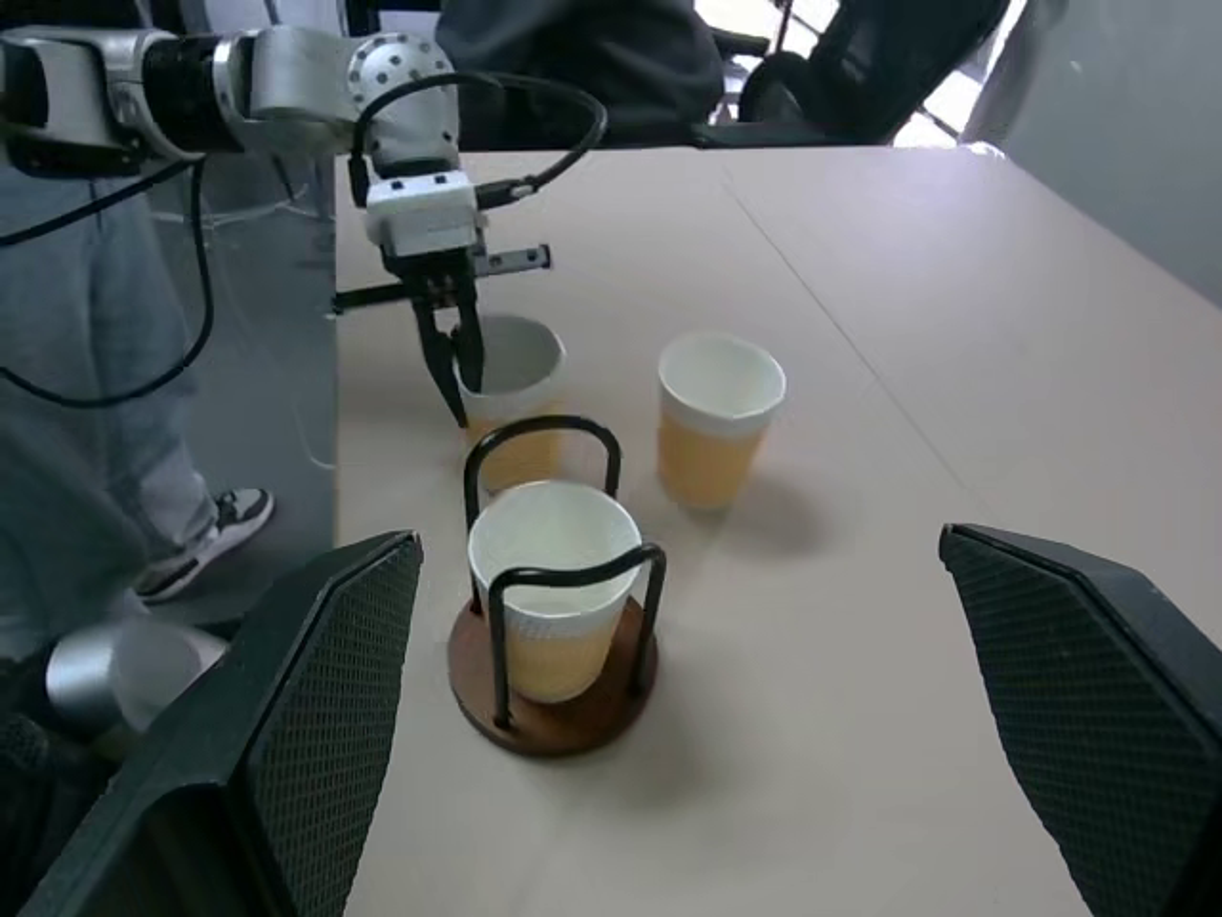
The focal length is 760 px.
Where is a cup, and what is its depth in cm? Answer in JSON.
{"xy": [722, 383], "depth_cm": 44.6}
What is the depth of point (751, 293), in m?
0.617
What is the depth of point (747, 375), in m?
0.438
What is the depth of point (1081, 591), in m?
0.077
